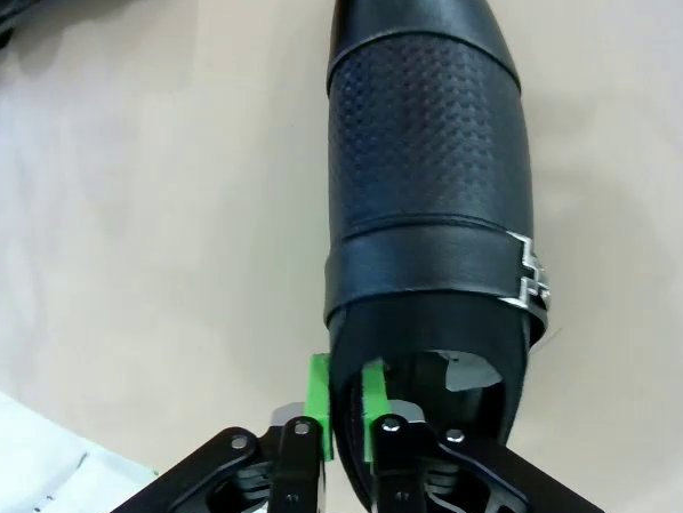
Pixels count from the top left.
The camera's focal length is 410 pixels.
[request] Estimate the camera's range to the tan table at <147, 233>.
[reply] Around 25.1 centimetres.
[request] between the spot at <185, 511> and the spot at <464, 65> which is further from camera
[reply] The farther one is the spot at <464, 65>.
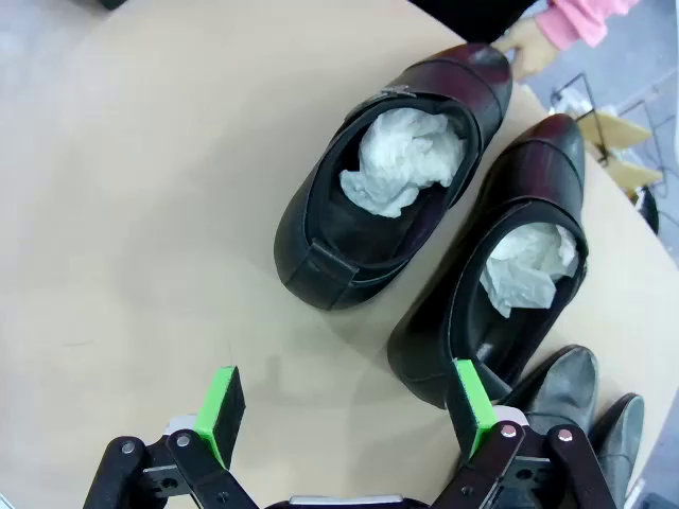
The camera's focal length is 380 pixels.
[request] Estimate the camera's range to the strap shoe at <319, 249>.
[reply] Around 16.9 centimetres.
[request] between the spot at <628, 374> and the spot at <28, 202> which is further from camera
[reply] The farther one is the spot at <628, 374>.
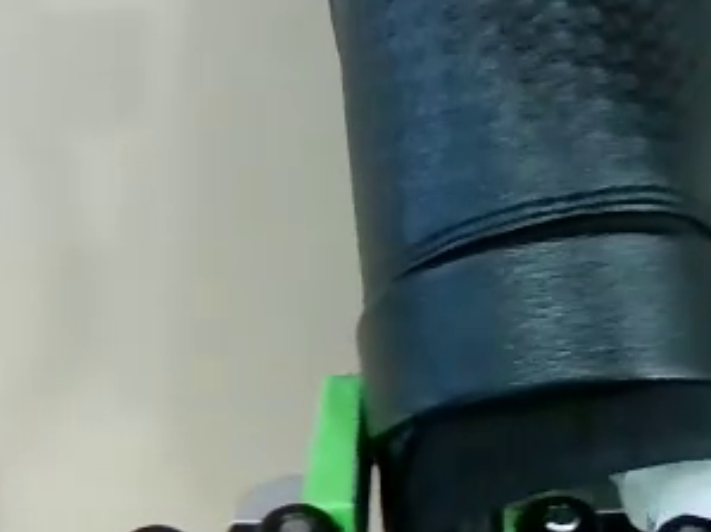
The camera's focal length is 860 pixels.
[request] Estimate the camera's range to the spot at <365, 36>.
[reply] Around 13.2 centimetres.
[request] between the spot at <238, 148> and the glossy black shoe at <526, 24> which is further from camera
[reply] The farther one is the spot at <238, 148>.
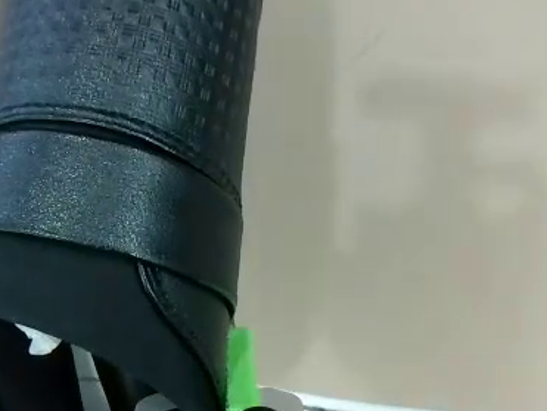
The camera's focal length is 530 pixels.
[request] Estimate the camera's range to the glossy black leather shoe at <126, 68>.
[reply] Around 9.7 centimetres.
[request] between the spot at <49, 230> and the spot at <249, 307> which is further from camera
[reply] The farther one is the spot at <249, 307>.
